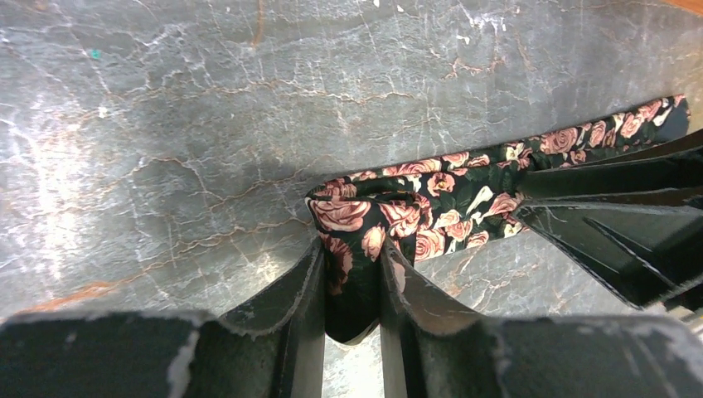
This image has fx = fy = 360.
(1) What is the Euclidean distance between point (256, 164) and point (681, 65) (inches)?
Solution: 16 in
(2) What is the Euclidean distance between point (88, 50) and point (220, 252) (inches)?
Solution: 3 in
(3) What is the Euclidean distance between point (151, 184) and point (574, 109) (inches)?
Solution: 11 in
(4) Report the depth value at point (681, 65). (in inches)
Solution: 13 in
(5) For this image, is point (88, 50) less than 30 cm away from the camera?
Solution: yes
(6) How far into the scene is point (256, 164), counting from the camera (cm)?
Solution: 15 cm
